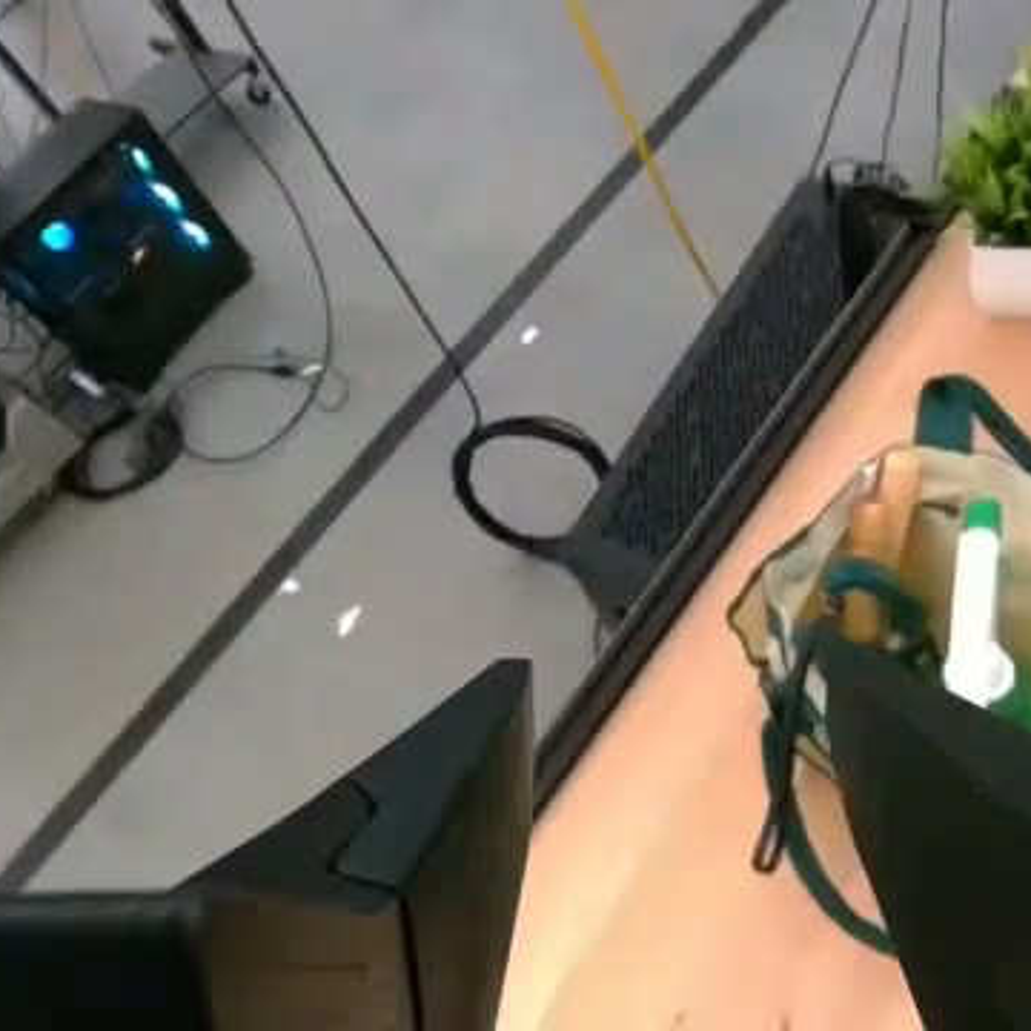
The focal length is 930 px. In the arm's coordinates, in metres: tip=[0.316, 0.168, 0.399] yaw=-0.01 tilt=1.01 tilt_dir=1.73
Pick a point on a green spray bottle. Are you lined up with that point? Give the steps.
Green spray bottle: at (978, 597)
Spot straight below the gripper: below the picture
Gap right in the picture ≈ 0.084 m
Gap up in the picture ≈ 0.141 m
Picture right, in the arm's axes = (cos(yaw), sin(yaw)) = (cos(-0.01), sin(-0.01)) = (1.000, -0.010)
Picture up, in the arm's axes = (-sin(yaw), cos(yaw)) = (0.010, 1.000)
Move = gap right · picture right + gap up · picture up = 0.084 · (1.000, -0.010) + 0.141 · (0.010, 1.000) = (0.085, 0.140) m
New position = tip + move = (0.316, 0.168) + (0.085, 0.140) = (0.401, 0.308) m
Length of the move = √(0.085² + 0.140²) = 0.164 m
Lined up (within 0.02 m)? 0.164 ≥ 0.02, so no
